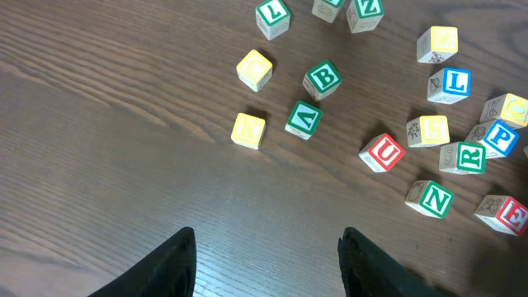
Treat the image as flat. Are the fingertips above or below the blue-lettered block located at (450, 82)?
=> below
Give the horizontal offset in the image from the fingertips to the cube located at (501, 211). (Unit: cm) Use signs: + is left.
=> -24.2
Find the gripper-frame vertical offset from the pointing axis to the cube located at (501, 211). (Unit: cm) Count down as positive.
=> 10.6
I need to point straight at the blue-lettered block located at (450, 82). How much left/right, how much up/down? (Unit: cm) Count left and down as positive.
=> (-20.1, -1.0)
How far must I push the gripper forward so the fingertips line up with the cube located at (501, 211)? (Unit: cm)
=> 14.6
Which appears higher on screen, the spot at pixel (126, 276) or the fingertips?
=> the fingertips
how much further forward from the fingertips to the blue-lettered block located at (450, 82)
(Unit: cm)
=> 22.3
